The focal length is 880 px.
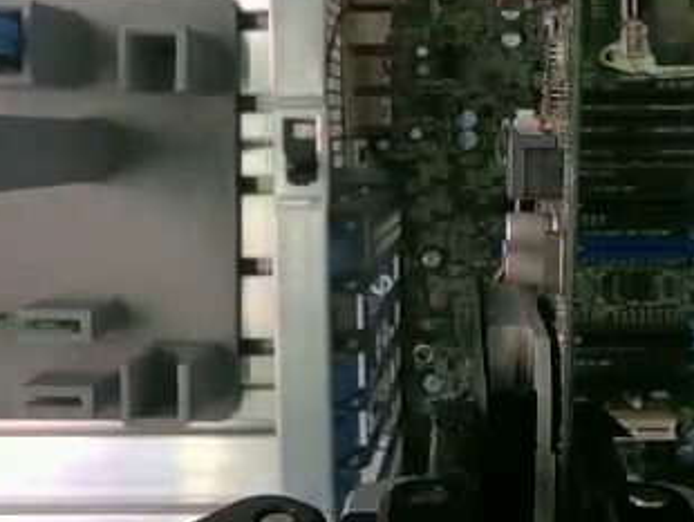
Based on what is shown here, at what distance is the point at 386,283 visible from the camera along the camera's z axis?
0.366 metres

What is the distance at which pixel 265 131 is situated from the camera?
43.8 centimetres

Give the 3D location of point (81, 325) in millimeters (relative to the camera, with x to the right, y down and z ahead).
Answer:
(-122, 29, 439)

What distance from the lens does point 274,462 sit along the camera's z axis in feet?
1.507

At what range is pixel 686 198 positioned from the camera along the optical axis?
38.5 centimetres

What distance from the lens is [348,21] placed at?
0.373m

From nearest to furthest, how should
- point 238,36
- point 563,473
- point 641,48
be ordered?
1. point 563,473
2. point 641,48
3. point 238,36

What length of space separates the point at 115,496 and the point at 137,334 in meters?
0.083

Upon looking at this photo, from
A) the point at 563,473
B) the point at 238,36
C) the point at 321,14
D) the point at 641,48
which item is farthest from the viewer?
the point at 238,36

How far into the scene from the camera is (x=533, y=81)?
15.33 inches

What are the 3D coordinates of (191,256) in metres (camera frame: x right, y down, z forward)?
(-0.074, -0.003, 0.447)

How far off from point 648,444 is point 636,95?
0.161 m

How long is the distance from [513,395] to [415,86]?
0.910 ft

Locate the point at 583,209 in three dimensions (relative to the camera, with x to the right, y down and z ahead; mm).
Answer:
(108, -23, 394)

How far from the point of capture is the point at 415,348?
1.373 feet

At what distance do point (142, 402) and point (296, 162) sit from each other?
0.649 ft

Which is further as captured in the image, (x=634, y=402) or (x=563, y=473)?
(x=634, y=402)

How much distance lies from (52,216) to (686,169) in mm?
305

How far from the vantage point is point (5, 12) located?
39.4 cm

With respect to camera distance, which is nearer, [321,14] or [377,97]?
[321,14]

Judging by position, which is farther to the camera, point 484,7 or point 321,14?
point 484,7

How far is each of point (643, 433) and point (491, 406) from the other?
0.279m

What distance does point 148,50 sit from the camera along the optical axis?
40.3cm
